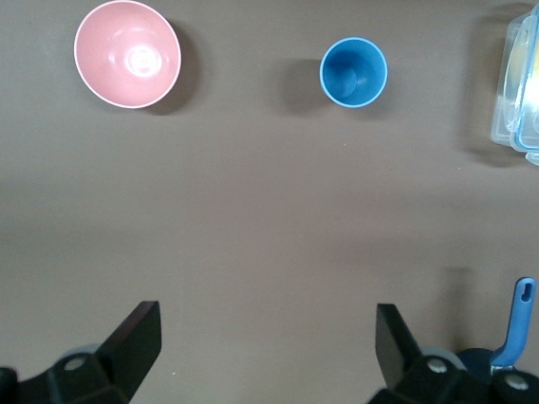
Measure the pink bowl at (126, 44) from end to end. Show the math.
Actual size: about 13.8 cm
Endpoints: (127, 0), (127, 107)
Size in the image = 107 - 0 = 107 px
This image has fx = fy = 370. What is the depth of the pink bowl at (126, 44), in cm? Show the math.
Depth = focal length * actual size / size in the image = 370 * 13.8 / 107 = 47.7 cm
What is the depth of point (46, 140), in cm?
53.9
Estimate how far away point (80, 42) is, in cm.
47.4
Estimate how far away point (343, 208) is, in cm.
58.3
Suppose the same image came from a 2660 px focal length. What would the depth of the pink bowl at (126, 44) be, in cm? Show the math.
Depth = focal length * actual size / size in the image = 2660 * 13.8 / 107 = 343.1 cm
